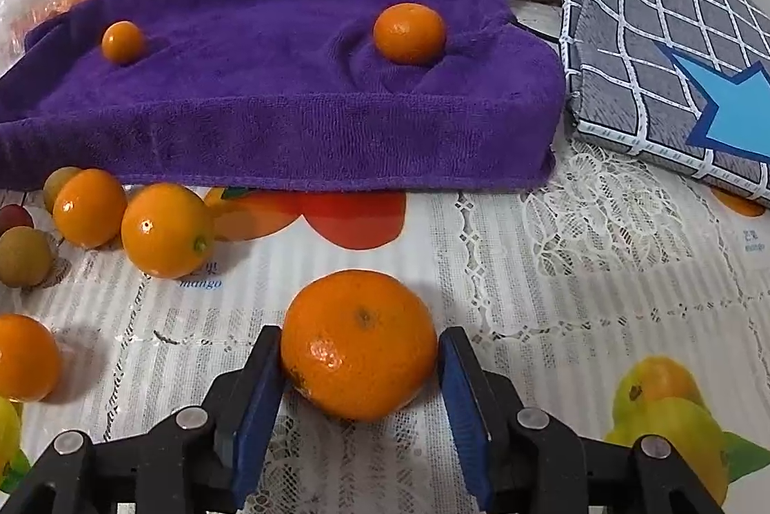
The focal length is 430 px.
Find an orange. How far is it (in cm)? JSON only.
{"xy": [357, 344], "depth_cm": 9.7}
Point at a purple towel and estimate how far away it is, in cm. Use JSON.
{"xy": [261, 79], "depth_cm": 21.9}
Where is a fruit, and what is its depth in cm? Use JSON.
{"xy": [166, 223], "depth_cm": 13.1}
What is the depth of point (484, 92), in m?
0.170
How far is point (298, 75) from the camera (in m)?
0.216
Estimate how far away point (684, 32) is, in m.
0.218
